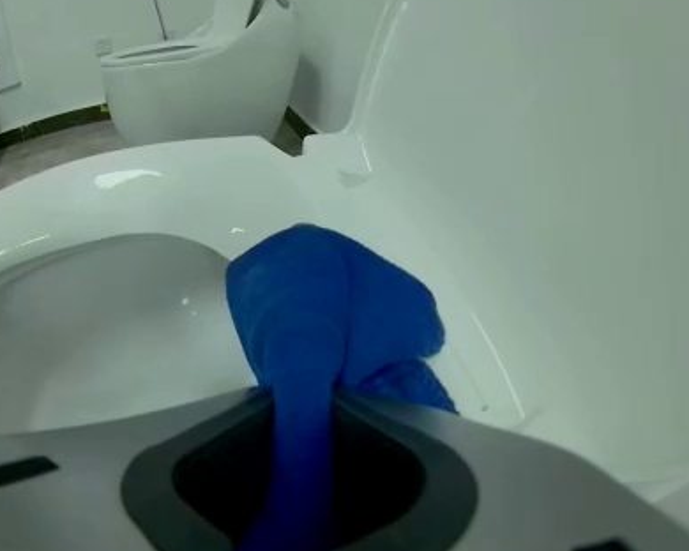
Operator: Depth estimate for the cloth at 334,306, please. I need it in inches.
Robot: 4.4 inches
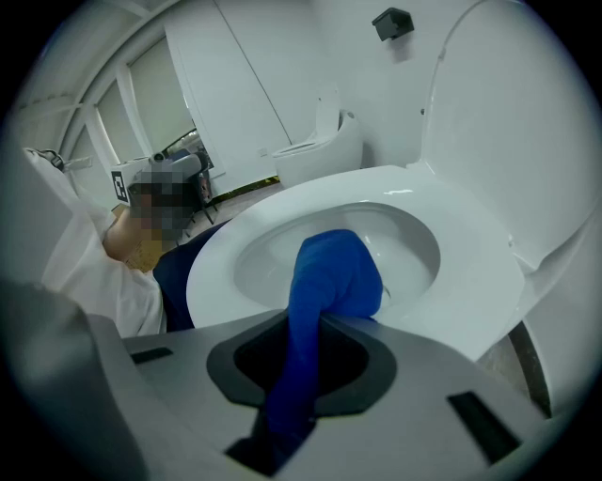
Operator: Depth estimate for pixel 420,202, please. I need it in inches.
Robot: 8.1 inches
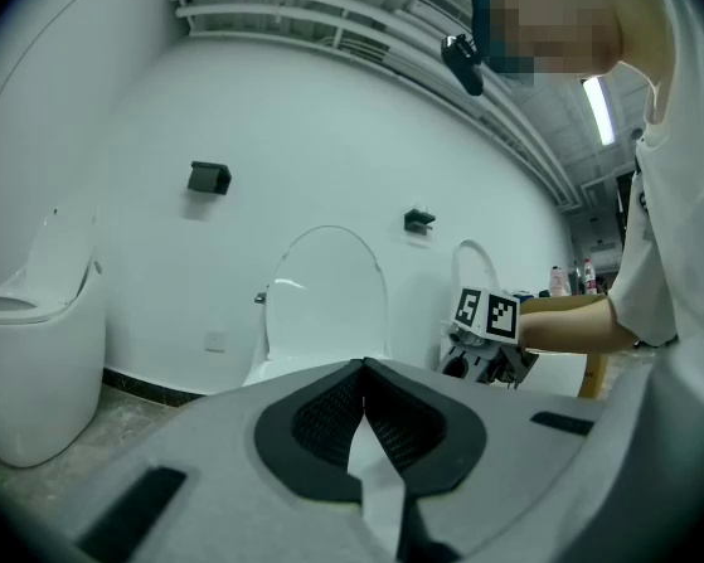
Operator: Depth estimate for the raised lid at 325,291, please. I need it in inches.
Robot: 21.9 inches
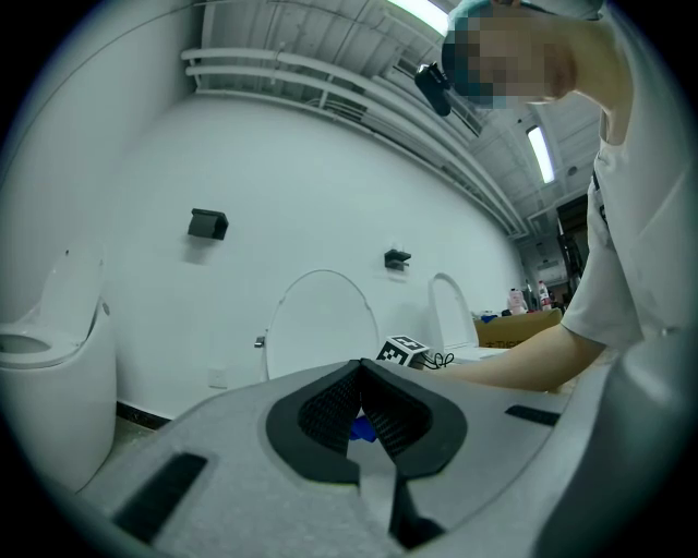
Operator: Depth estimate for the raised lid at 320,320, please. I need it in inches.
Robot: 20.0 inches
